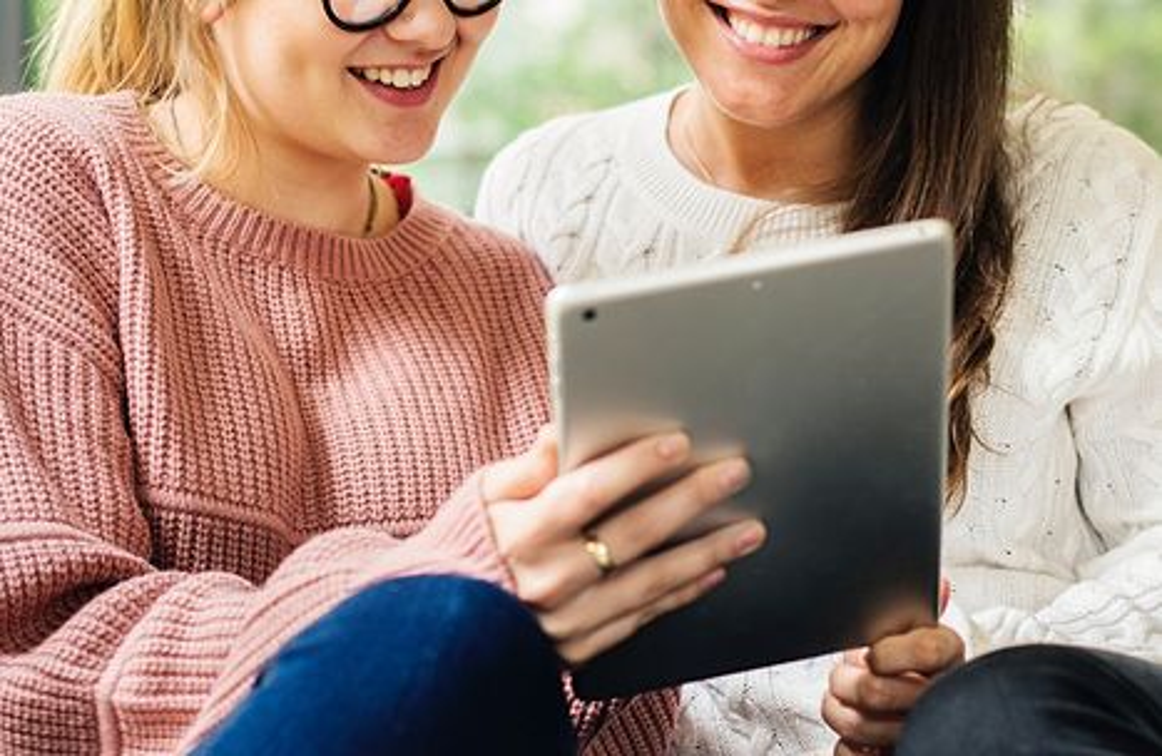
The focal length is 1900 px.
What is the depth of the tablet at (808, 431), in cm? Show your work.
Opposite edges: (748, 256), (748, 671)
Real span ~ 22.9 cm
Span in pixels = 671 - 256 = 415 px
Distance = focal length * real span / span in pixels = 1900 * 22.9 / 415 = 104.8 cm
